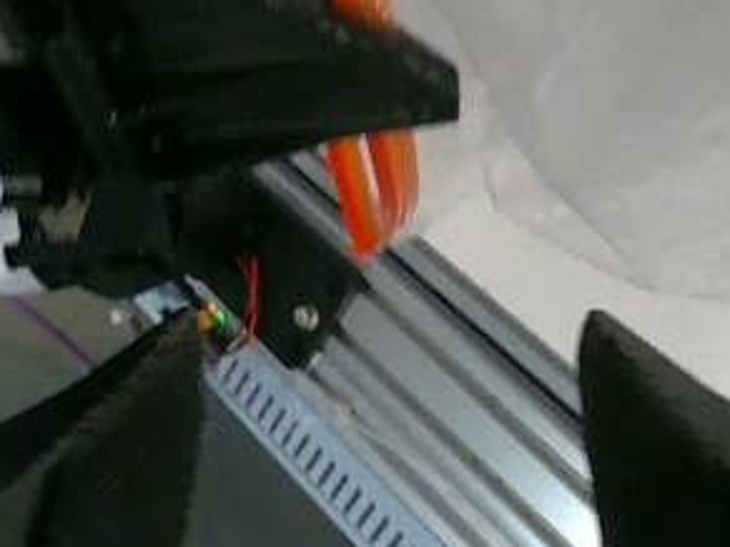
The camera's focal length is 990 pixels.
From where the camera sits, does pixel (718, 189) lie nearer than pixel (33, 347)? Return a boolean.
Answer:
True
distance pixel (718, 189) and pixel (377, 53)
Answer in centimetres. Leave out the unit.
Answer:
25.9
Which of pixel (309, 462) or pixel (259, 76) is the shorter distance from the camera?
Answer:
pixel (259, 76)
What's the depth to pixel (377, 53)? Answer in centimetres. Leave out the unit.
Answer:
23.6
